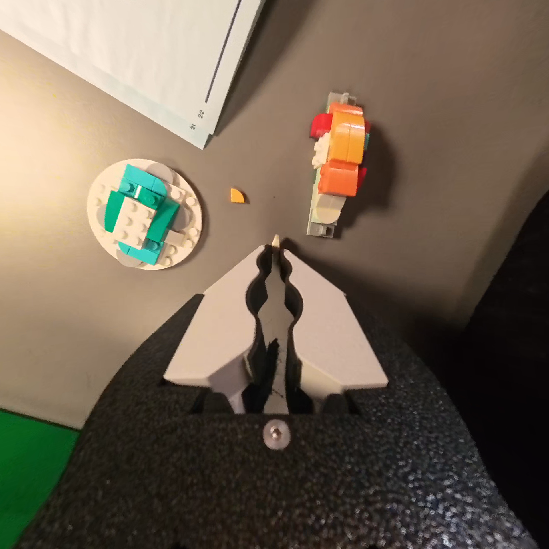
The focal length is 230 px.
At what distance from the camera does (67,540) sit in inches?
1.46

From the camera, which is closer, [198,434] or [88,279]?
[198,434]

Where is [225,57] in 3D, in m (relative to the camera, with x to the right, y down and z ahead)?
(-0.025, -0.110, 0.117)

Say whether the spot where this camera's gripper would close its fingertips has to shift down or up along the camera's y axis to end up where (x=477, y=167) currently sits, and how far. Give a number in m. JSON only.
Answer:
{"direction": "up", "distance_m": 0.057}

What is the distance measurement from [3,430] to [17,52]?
21.6 cm

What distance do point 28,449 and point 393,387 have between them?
0.21 metres

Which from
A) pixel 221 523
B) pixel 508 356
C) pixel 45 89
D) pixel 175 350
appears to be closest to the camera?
pixel 221 523

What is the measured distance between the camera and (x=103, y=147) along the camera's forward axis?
5.11 inches

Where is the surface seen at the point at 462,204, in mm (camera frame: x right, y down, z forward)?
(131, -49, 161)

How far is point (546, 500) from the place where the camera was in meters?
0.11

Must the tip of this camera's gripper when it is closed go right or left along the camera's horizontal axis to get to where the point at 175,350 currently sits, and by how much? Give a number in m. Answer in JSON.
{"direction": "left", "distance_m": 0.031}

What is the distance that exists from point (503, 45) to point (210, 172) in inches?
7.61

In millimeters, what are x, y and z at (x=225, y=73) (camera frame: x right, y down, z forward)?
(-26, -104, 120)

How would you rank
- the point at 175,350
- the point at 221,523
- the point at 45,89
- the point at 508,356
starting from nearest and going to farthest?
the point at 221,523, the point at 175,350, the point at 45,89, the point at 508,356

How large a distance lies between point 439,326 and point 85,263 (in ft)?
0.84

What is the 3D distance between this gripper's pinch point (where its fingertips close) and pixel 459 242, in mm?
135

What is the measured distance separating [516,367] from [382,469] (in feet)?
0.50

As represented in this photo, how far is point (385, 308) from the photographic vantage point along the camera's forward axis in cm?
17.4

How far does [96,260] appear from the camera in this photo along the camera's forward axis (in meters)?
0.14

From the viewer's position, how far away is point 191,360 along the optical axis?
0.228ft

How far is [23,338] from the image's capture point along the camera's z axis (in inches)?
5.85

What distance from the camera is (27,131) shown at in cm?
12.4

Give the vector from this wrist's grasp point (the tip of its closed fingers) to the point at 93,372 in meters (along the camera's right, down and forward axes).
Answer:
(-0.125, 0.083, 0.007)

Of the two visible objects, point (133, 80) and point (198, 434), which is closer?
point (198, 434)

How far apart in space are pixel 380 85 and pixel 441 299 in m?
0.15

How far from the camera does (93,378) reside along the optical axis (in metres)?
0.16

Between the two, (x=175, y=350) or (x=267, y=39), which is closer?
(x=175, y=350)
